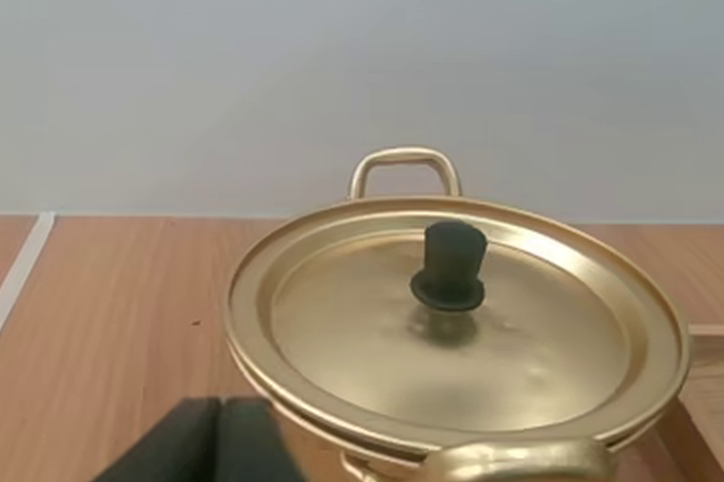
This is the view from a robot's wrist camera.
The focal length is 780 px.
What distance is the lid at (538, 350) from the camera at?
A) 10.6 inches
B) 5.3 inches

A

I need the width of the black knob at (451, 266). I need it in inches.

0.8 inches

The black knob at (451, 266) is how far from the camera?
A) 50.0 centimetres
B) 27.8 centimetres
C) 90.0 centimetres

B

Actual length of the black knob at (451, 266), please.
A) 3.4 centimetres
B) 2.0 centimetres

A

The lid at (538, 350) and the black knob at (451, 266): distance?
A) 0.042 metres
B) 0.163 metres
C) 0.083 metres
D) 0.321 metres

A

